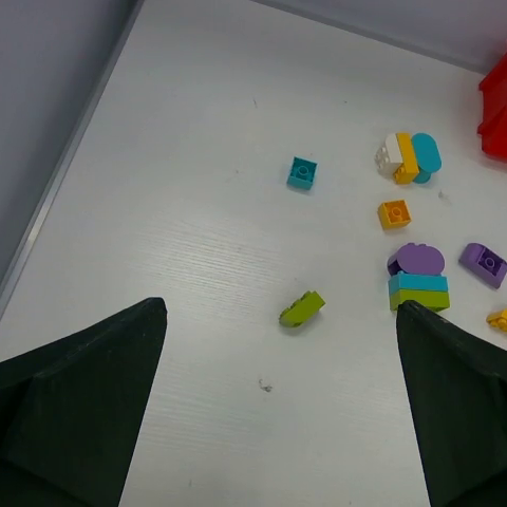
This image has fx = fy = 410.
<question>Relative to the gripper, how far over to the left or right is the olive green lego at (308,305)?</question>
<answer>2.1 cm right</answer>
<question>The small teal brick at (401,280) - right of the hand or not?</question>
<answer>yep</answer>
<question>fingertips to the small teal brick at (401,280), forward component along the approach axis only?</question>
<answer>approx. 21.0 cm</answer>
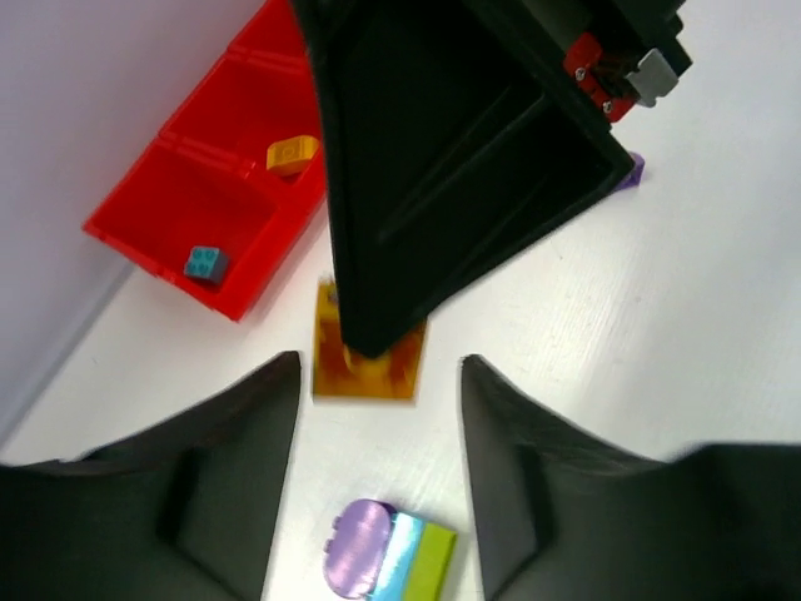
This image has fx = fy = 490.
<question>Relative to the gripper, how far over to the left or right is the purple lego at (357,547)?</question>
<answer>2.0 cm left</answer>
